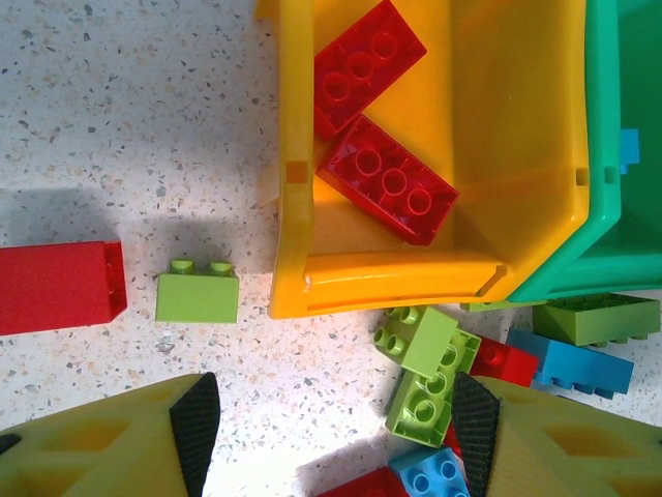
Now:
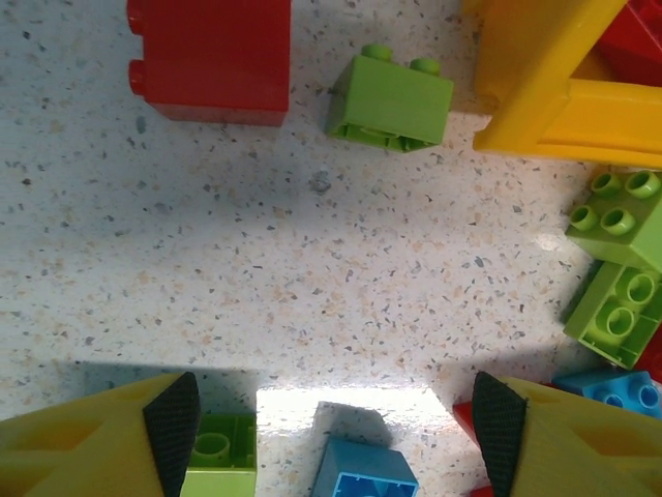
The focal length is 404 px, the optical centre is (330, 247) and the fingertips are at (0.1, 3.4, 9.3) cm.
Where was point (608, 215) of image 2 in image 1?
[389, 341]
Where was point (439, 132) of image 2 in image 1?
[232, 315]
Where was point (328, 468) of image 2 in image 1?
out of view
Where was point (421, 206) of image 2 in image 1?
[252, 348]
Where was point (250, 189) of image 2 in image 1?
[107, 360]
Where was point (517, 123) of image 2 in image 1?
[283, 305]
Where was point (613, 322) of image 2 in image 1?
[422, 411]
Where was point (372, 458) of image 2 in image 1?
out of view
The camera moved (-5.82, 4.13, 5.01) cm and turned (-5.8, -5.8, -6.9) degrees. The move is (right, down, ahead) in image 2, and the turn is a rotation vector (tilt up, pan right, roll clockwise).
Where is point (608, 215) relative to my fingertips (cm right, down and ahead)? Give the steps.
Match in image 1: (389, 341)
Lens distortion: small
Without the rotation = (389, 341) rotated by (5.8, 5.8, 6.9) degrees = (421, 309)
Parallax in x = 421 - 608 = -187 px
Pixels from centre = 421 - 330 = 91 px
Depth = (focal length * move right - pixels from centre * move ahead) / parallax = (404 * (-5.82) - 91 * 5.01) / (-187) = (-2351.28 - 455.91) / (-187) = -2807.19 / (-187) = 15.0 cm
Right of the camera: about 10.5 cm
Down from the camera: about -1.2 cm
From the fingertips = (right, down, depth) - fingertips = (10.5, -1.2, 15.0) - (0.1, 3.4, 9.3) = (10.4, -4.6, 5.7) cm
Is that point where the fingertips would close? no
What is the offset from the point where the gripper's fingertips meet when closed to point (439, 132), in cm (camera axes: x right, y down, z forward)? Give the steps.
Match in image 1: (232, 315)
Lens distortion: small
Without the rotation = (232, 315) rotated by (5.8, 5.8, 6.9) degrees = (270, 263)
Parallax in x = 270 - 439 = -169 px
Pixels from centre = 270 - 330 = -60 px
Depth = (focal length * move right - pixels from centre * move ahead) / parallax = (404 * (-5.82) - (-60) * 5.01) / (-169) = (-2351.28 - (-300.6)) / (-169) = -2050.68 / (-169) = 12.1 cm
Right of the camera = (x - centre x) * depth / focal length = (439 - 330) * 12.1 / 404 = 3.3 cm
Down from the camera = (y - centre y) * depth / focal length = (132 - 247) * 12.1 / 404 = -3.4 cm
From the fingertips = (right, down, depth) - fingertips = (3.3, -3.4, 12.1) - (0.1, 3.4, 9.3) = (3.2, -6.8, 2.8) cm
Is that point where the fingertips would close? no
